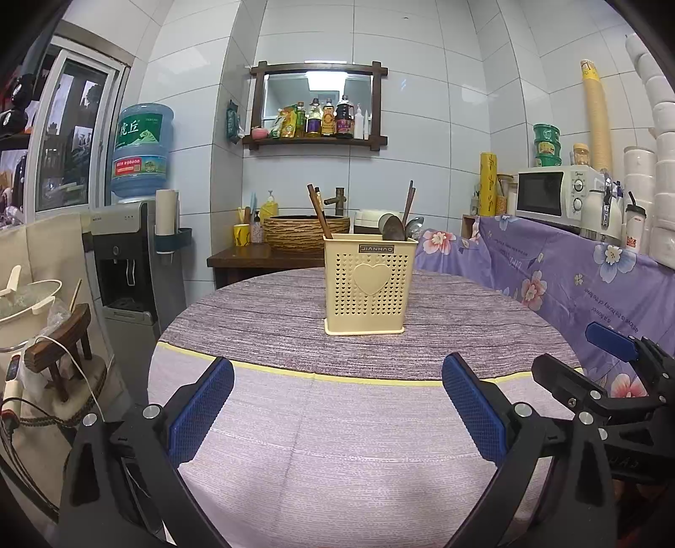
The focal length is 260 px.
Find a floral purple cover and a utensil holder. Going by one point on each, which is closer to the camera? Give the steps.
Floral purple cover: pixel (559, 257), depth ≈ 63.8 cm
Utensil holder: pixel (369, 271), depth ≈ 37.8 cm
Depths: 37.8 < 63.8
Closer: utensil holder
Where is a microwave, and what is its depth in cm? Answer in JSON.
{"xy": [552, 194], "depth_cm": 74.5}
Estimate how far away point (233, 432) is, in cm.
20.7
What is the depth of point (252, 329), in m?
0.41
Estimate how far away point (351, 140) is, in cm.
116.8
